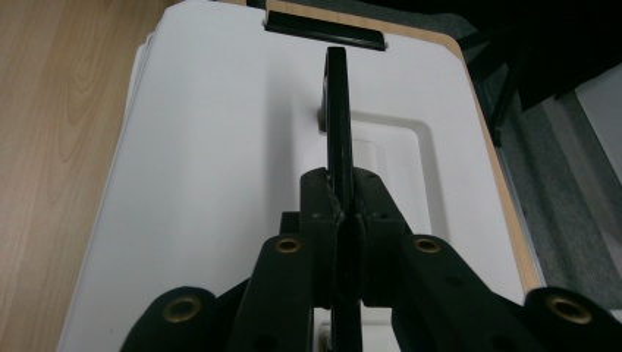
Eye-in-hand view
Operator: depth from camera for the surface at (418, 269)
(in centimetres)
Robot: around 6.5 centimetres
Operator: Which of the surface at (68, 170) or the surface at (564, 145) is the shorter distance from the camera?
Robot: the surface at (68, 170)
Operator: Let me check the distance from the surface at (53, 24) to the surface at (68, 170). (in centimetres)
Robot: around 17.2 centimetres
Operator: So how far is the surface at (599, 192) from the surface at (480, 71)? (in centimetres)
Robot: around 78.0 centimetres
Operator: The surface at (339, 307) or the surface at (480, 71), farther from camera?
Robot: the surface at (480, 71)
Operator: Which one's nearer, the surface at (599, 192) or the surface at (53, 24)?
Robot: the surface at (53, 24)
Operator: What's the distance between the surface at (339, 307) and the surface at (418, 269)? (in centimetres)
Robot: around 3.0 centimetres
